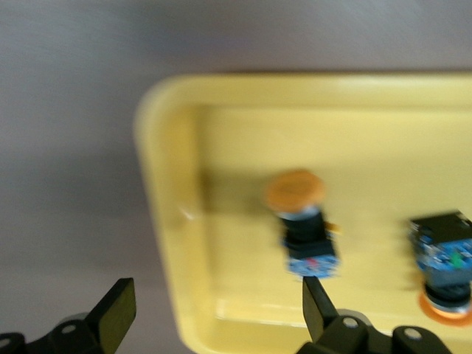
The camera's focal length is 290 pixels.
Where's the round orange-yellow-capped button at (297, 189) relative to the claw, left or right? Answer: I'd say right.
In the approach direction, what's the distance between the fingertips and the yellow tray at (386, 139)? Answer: Approximately 2.4 cm.
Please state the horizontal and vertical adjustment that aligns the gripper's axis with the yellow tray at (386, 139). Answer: Shift 10.4 cm right and 8.2 cm up.
